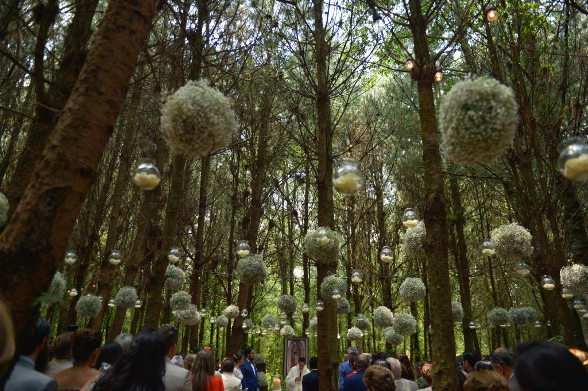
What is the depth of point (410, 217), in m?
5.711
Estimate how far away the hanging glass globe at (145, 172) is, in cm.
329.1
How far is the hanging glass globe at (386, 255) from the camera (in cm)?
734.0
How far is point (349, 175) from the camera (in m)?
3.758
